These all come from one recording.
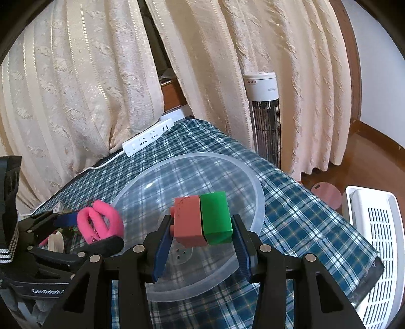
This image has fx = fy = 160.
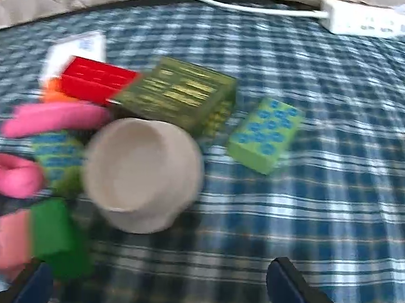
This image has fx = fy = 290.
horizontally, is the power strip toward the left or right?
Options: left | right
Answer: right
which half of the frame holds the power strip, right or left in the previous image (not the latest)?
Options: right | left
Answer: left
